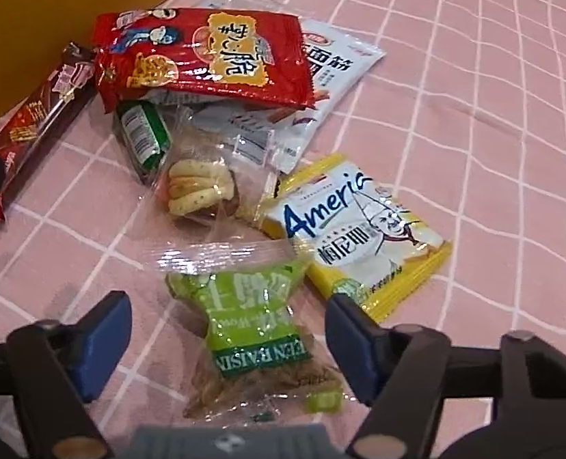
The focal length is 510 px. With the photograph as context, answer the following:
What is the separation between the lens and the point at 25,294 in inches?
8.09

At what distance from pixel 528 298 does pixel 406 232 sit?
0.077 m

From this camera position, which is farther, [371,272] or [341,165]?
[341,165]

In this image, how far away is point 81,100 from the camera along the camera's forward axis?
0.272 m

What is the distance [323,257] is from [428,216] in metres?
0.071

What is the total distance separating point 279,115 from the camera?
10.64 inches

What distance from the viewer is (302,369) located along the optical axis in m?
0.180

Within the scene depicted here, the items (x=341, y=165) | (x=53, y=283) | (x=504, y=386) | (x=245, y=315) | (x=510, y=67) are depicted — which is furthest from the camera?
(x=510, y=67)

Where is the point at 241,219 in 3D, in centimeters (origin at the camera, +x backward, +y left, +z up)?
(-22.9, 1.8, 0.4)

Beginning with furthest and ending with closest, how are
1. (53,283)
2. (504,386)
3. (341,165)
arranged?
1. (341,165)
2. (53,283)
3. (504,386)

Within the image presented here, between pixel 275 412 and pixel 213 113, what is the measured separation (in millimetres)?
146

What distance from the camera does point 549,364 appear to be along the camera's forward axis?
0.270 feet

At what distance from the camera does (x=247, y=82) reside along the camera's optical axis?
0.247 meters

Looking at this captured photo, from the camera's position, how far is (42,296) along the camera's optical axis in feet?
0.679

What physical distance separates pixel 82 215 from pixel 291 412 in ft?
0.440

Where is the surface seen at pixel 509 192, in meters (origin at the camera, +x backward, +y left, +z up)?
(-0.276, -0.132, 0.019)

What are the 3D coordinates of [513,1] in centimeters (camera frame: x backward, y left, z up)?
(-41.9, -22.6, 21.1)

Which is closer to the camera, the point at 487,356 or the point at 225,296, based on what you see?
the point at 487,356

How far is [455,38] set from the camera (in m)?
0.360

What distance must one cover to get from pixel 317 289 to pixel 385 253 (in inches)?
1.33

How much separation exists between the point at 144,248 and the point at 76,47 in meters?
0.143

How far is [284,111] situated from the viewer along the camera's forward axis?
272 millimetres

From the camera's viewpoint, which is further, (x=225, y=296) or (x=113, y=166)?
(x=113, y=166)
